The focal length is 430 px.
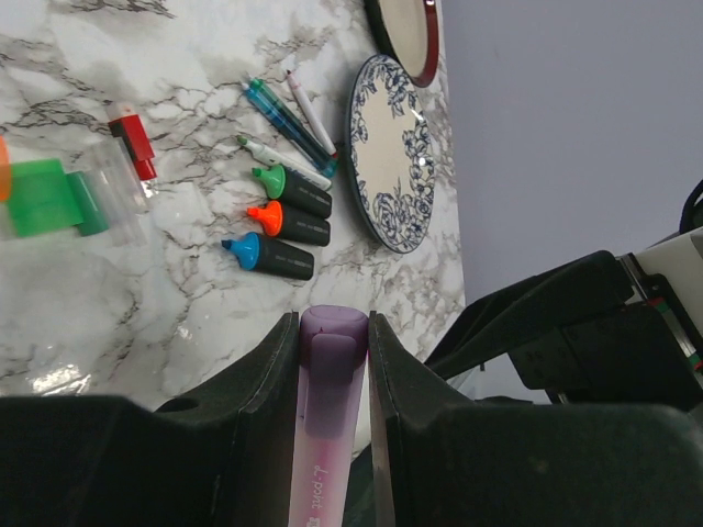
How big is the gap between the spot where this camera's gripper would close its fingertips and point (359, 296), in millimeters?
299

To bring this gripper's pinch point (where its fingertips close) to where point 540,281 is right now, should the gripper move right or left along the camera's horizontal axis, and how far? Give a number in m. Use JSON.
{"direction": "right", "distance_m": 0.093}

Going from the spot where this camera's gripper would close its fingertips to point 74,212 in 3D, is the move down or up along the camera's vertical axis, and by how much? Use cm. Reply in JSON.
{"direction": "up", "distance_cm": 4.5}

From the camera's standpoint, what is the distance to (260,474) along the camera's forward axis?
80mm

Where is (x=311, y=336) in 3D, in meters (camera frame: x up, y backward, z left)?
(-0.021, -0.137, 0.014)

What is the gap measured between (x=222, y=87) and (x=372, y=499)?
0.40 meters

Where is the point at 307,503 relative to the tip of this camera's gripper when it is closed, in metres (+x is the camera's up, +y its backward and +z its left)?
(-0.071, -0.014, 0.012)

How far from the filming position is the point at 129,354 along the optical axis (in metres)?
0.23

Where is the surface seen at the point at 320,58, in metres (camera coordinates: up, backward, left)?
(0.194, -0.396, 0.032)

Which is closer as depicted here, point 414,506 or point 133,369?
point 414,506

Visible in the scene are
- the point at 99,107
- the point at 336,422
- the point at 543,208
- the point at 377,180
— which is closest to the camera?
the point at 336,422

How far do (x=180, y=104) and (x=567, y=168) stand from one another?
24.56 inches

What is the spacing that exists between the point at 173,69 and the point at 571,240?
0.65 metres

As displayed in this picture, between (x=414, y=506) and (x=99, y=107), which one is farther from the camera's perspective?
(x=99, y=107)

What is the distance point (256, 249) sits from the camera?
0.967 ft

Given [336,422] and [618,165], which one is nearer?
[336,422]

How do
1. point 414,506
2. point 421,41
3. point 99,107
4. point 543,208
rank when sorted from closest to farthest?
point 414,506, point 99,107, point 421,41, point 543,208

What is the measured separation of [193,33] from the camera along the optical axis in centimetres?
27.3

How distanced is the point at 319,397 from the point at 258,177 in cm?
20.5

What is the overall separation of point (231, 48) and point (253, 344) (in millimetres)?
210

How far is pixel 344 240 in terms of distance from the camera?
425mm

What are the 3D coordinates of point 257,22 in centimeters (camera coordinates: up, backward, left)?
(18.7, -32.4, 7.4)

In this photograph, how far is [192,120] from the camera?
0.27 metres

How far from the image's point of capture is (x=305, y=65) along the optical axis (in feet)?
1.23

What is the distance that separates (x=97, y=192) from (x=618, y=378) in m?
0.26

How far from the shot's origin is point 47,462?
0.103 feet

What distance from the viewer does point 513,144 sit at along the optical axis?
72.4 cm
